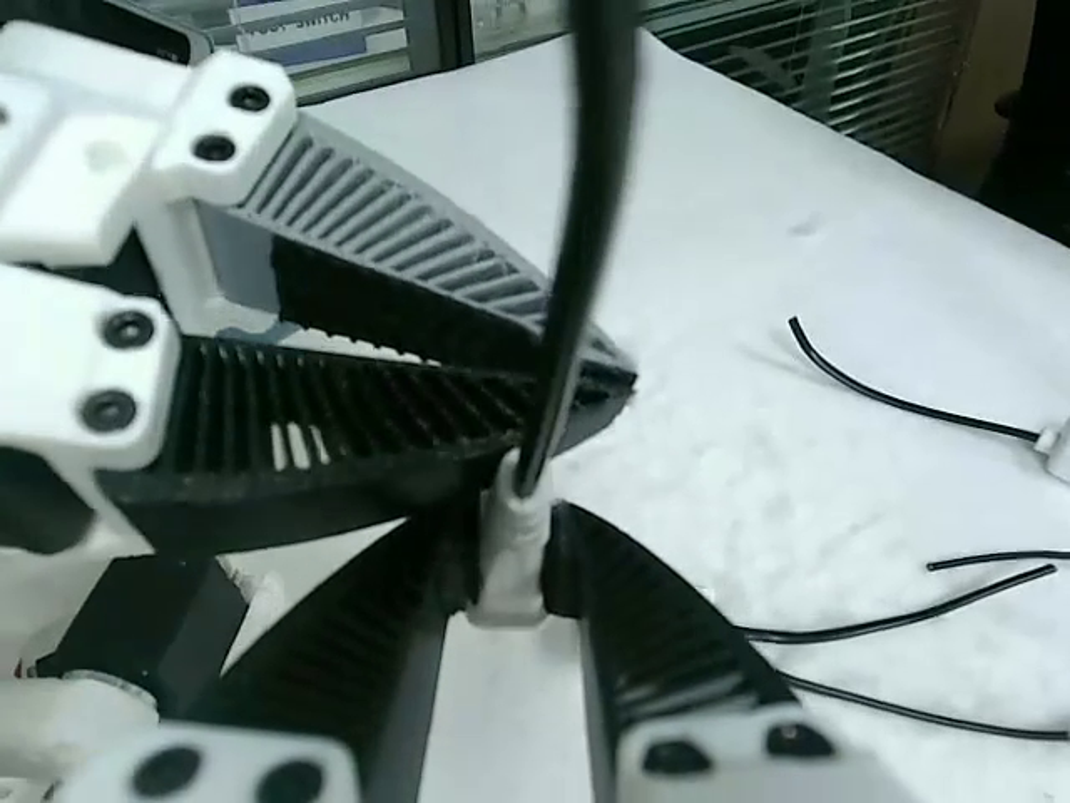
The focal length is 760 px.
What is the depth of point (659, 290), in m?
0.460
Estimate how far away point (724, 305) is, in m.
0.448
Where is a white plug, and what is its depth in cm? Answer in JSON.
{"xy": [507, 579], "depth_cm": 12.6}
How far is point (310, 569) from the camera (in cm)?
32.4
